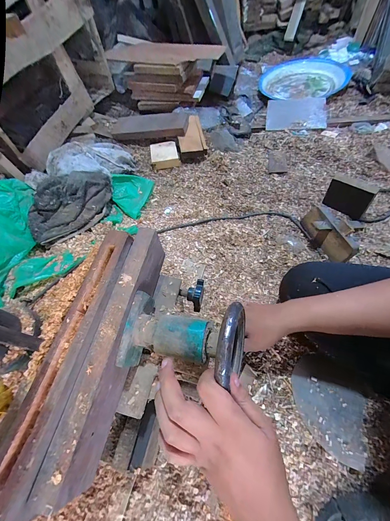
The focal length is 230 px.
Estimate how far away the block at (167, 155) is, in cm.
89.1
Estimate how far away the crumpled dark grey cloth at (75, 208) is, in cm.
62.7
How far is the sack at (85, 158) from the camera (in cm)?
75.4
